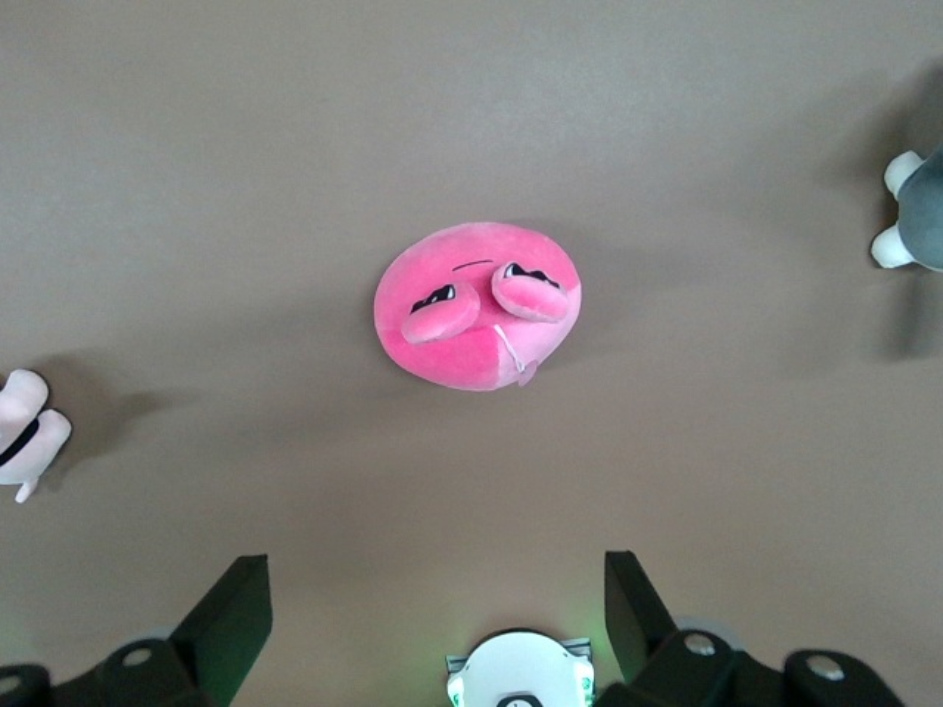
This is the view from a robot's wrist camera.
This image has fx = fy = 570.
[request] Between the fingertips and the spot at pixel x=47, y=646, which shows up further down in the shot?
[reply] the spot at pixel x=47, y=646
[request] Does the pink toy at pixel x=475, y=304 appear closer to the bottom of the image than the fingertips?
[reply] no
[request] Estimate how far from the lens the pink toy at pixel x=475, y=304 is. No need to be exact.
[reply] 16 inches
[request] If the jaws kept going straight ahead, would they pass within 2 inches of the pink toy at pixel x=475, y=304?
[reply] no
